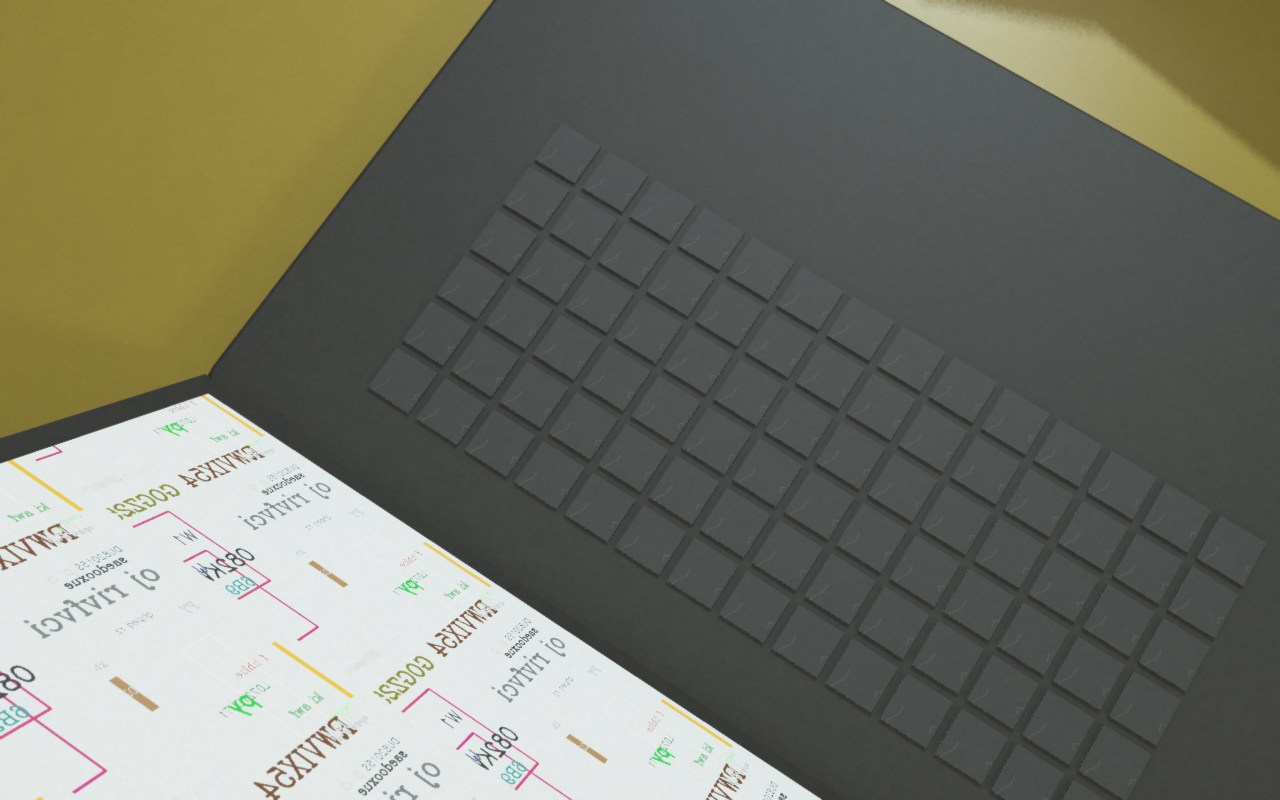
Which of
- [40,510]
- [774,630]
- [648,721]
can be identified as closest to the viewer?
[40,510]

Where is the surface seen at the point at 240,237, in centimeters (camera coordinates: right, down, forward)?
(-13.6, -5.5, 49.7)

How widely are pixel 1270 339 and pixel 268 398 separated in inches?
12.71

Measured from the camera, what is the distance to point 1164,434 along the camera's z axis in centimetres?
46.3

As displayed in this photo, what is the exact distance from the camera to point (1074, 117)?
49.4 centimetres

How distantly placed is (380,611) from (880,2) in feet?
0.889

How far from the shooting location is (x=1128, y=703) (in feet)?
1.441

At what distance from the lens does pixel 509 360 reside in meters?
0.471

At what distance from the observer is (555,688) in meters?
0.408

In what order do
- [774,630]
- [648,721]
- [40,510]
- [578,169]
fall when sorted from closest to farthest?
[40,510], [648,721], [774,630], [578,169]

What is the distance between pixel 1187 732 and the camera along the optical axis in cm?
43.8

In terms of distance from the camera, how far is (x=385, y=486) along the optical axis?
18.13 inches

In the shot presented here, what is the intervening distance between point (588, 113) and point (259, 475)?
16.5cm

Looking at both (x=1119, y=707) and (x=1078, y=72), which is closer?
(x=1119, y=707)

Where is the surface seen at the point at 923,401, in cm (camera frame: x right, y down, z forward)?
(9.0, 0.0, 46.7)

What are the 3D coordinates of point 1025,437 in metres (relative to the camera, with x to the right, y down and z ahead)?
(0.122, 0.012, 0.462)

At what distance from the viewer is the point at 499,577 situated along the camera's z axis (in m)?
0.449

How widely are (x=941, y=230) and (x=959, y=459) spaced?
0.255 feet

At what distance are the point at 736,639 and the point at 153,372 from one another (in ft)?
0.692

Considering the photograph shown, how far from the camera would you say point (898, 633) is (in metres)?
0.446

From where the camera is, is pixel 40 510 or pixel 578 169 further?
pixel 578 169

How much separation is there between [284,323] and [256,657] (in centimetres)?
15.0

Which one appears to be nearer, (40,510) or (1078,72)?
(40,510)
